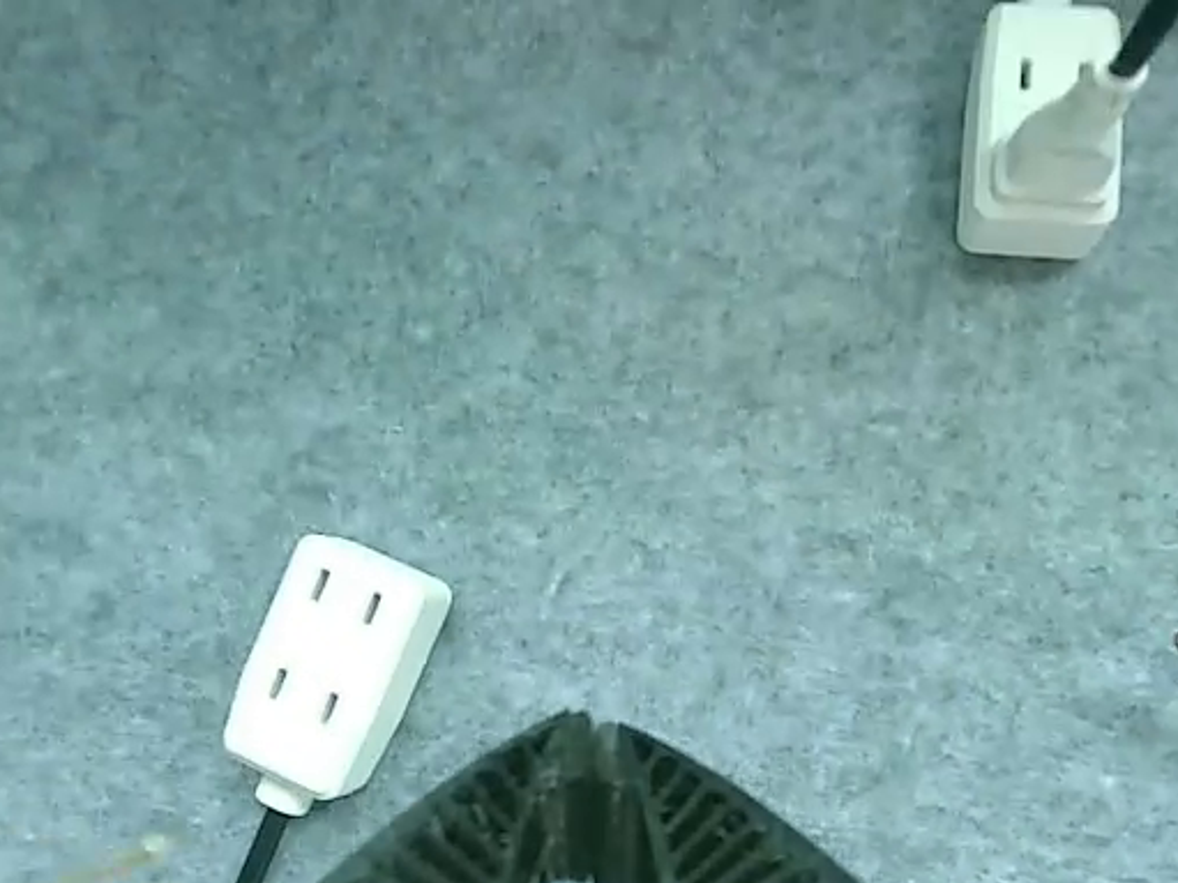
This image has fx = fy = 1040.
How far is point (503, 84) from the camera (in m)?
0.249
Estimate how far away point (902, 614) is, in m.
0.222
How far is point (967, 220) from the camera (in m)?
0.225
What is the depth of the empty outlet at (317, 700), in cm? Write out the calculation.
Actual size ≈ 5.7 cm
Edge pixels: (272, 806), (381, 554)
Apparent size = √((381 − 272)² + (806 − 554)²) = 275 px
Depth = focal length × actual size / apparent size = 1040 × 5.7 / 275 = 21.6 cm
